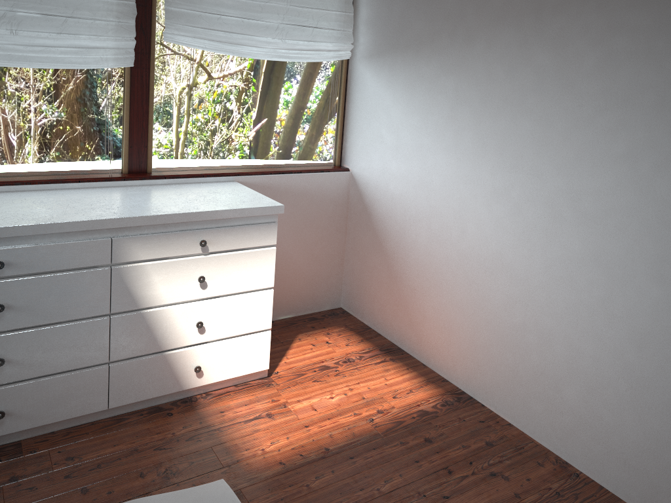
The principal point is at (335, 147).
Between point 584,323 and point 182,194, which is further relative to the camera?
point 182,194

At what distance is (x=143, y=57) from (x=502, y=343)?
2.25 meters

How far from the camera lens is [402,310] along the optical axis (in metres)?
3.23

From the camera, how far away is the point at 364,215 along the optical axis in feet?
11.6

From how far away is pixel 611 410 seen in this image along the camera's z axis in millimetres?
2194

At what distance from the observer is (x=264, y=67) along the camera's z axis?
10.9 feet

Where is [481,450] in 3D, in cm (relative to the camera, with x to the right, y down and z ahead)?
(61, 127, 239)

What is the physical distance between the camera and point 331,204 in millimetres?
3588

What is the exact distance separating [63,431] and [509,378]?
75.5 inches

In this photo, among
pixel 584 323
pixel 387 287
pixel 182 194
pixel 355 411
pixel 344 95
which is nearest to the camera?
pixel 584 323

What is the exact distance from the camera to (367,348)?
3216 mm

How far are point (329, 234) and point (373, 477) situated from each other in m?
1.61

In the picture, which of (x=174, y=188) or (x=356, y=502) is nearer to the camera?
(x=356, y=502)

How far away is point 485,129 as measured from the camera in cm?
270

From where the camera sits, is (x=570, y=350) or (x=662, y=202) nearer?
(x=662, y=202)

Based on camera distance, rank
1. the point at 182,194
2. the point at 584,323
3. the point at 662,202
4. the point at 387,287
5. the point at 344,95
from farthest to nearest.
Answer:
the point at 344,95, the point at 387,287, the point at 182,194, the point at 584,323, the point at 662,202

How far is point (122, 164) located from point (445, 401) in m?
2.00

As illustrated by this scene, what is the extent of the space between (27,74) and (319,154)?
5.54 feet

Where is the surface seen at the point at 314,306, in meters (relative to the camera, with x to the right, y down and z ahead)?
(-0.14, 1.01, 3.63)

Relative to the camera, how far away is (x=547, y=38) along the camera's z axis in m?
2.41

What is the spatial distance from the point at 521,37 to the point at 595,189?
29.0 inches

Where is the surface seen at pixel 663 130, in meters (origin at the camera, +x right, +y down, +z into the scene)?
(1.16, -0.06, 2.02)

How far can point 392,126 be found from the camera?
3.28m
